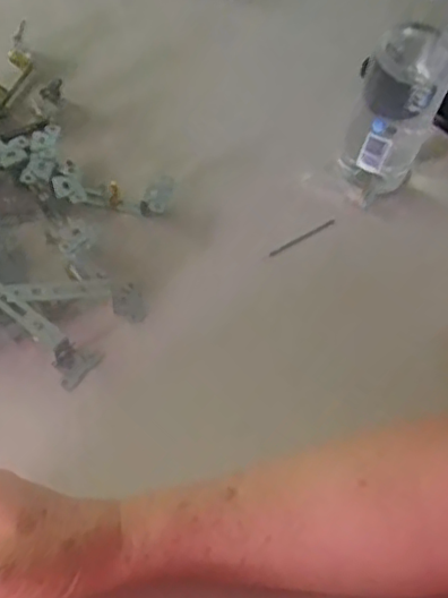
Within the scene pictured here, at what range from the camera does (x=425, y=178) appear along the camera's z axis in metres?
0.565

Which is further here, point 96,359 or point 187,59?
point 187,59

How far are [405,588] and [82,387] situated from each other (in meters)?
0.233

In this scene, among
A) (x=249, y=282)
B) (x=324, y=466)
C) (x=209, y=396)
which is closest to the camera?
(x=324, y=466)

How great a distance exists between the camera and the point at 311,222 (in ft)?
1.785

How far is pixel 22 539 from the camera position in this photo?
1.017ft

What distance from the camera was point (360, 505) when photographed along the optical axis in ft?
1.169

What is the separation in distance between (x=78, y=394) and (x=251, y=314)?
0.438ft

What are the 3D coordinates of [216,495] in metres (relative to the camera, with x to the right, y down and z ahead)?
(-0.004, 0.105, 0.355)

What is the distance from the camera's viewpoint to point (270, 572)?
359 mm

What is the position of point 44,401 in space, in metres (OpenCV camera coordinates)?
(-0.117, 0.067, 0.439)

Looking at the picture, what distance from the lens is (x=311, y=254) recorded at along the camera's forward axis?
52.3 cm

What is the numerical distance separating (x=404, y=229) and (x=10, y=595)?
1.283ft

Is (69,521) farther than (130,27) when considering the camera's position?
No

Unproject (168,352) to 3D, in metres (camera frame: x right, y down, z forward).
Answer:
(-0.038, 0.037, 0.461)

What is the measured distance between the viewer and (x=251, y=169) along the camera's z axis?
1.851ft

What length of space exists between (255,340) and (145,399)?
0.087 metres

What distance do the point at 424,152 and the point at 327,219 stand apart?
9.1 centimetres

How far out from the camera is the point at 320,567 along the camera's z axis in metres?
0.360

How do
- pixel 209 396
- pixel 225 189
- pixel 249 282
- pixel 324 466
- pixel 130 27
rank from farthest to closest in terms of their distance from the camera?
pixel 130 27 → pixel 225 189 → pixel 249 282 → pixel 209 396 → pixel 324 466

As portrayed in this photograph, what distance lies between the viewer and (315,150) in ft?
1.834

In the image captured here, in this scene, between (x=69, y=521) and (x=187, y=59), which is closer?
(x=69, y=521)

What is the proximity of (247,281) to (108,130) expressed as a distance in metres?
0.175
